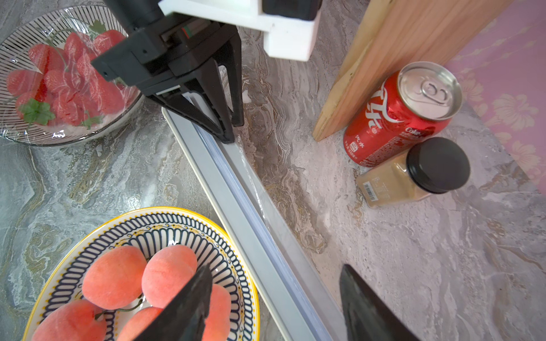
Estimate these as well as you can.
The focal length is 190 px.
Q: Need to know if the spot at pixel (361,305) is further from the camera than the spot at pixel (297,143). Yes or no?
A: No
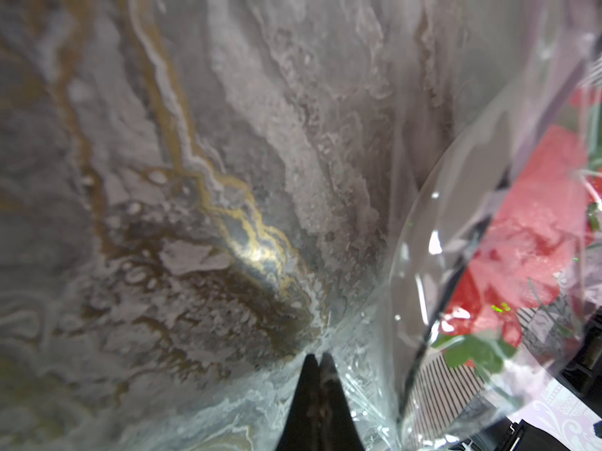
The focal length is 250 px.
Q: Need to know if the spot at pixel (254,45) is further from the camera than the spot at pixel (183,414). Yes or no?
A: No
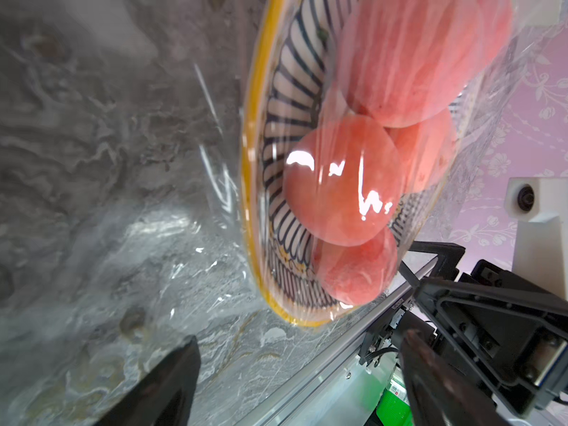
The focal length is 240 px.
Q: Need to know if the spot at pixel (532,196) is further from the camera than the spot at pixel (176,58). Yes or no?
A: Yes
